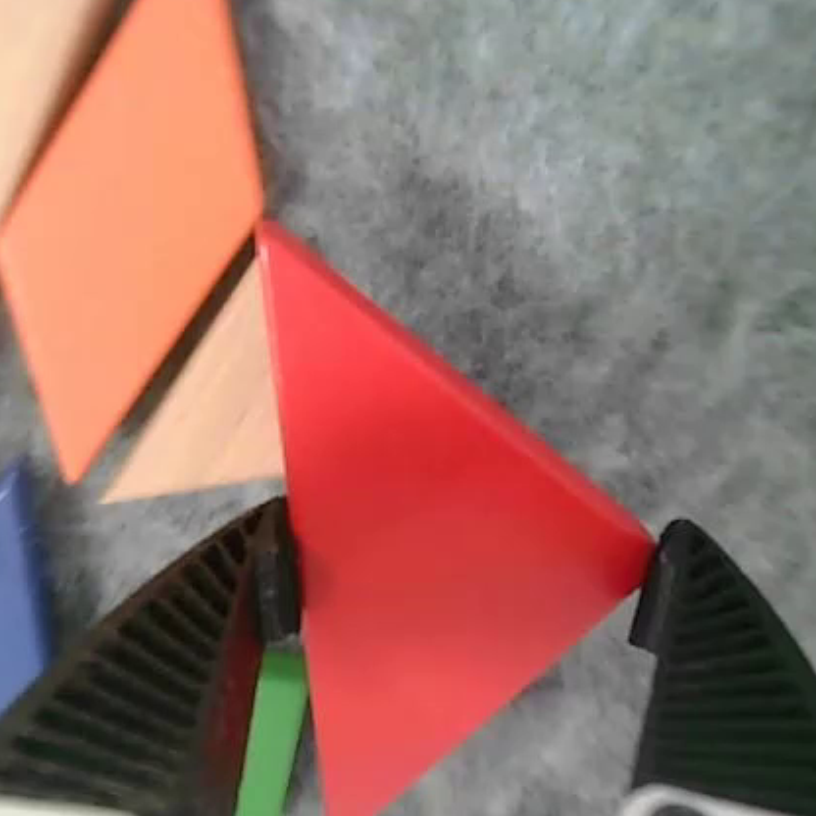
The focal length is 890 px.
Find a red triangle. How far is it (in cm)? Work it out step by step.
Location: (461, 556)
Opposite edges: (297, 532), (605, 495)
Span in pixels = √((605 - 297)² + (532 - 495)²) = 310 px
Real span ≈ 4.1 cm
Distance = focal length × real span / span in pixels = 890 × 4.1 / 310 = 11.8 cm
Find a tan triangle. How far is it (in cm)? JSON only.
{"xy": [212, 434], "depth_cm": 12.8}
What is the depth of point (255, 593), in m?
0.11
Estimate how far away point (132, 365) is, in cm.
12.1
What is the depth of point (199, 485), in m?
0.13
